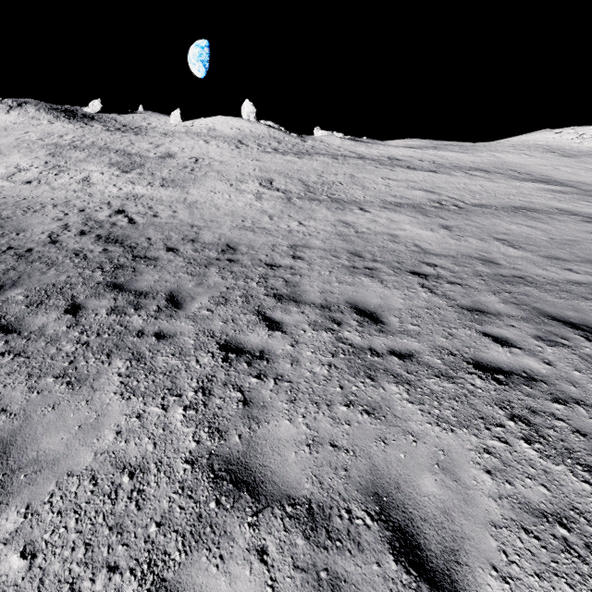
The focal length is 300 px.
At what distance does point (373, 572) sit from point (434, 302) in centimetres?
541

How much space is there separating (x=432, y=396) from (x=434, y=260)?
6.38 metres

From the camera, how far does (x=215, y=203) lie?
1645 centimetres

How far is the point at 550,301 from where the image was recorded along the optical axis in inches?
271

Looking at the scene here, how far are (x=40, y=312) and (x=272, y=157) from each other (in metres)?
27.9

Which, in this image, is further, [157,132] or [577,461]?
[157,132]

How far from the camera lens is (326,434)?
351 cm

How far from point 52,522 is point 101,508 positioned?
1.27 ft

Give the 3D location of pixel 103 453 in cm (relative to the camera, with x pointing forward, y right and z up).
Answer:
(323, -210, -172)

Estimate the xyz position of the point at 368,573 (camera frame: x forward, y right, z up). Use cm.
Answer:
(237, 58, -222)

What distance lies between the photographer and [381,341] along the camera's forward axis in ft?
17.2

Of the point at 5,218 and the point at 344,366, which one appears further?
the point at 5,218

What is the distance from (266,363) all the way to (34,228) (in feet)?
40.3

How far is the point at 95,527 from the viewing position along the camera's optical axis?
2615 millimetres

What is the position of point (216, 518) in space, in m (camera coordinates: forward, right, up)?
(2.70, -0.72, -2.03)

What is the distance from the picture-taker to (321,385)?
4.24 m

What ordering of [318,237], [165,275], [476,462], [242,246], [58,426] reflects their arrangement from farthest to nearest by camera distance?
[318,237] → [242,246] → [165,275] → [58,426] → [476,462]

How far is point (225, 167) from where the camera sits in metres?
24.9

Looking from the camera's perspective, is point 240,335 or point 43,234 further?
point 43,234

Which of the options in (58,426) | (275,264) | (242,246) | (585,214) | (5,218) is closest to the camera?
(58,426)

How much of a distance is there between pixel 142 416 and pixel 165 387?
0.52m

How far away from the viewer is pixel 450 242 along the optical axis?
36.4 feet

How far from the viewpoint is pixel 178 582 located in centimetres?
230
